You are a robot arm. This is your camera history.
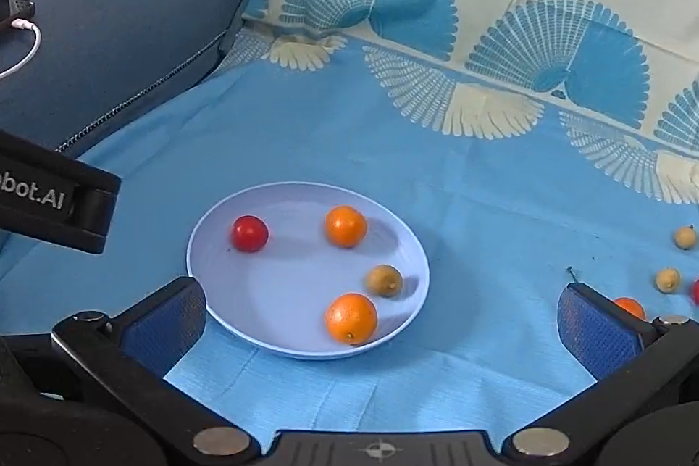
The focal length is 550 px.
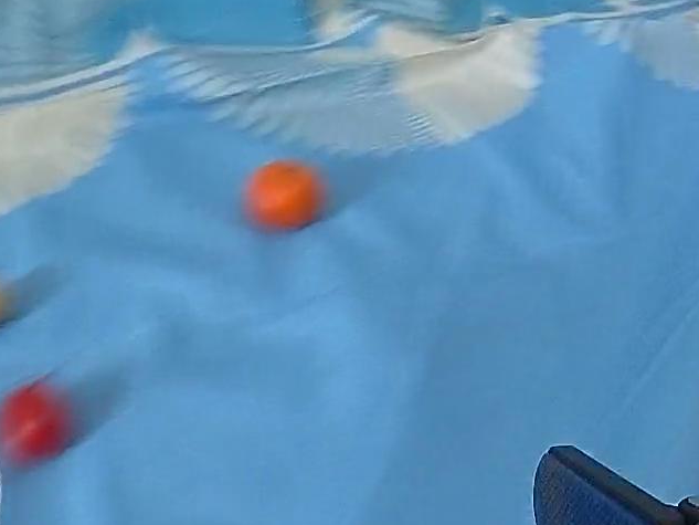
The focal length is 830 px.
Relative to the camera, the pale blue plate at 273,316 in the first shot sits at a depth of 39.0 cm.
